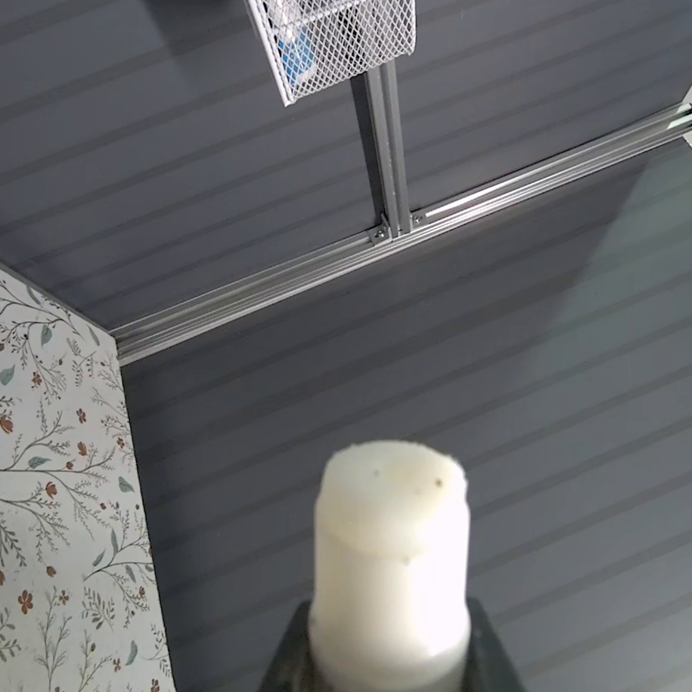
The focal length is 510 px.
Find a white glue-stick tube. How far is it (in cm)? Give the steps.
Pixel: (389, 606)
Opposite edges: (310, 617), (469, 617)
Span in the image = 469 − 310 = 159 px
Physical span ≈ 2.3 cm
Distance from the camera = focal length × physical span / span in the image = 510 × 2.3 / 159 = 7.4 cm
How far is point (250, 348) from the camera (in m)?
0.76
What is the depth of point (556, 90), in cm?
65.7
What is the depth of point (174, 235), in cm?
64.4
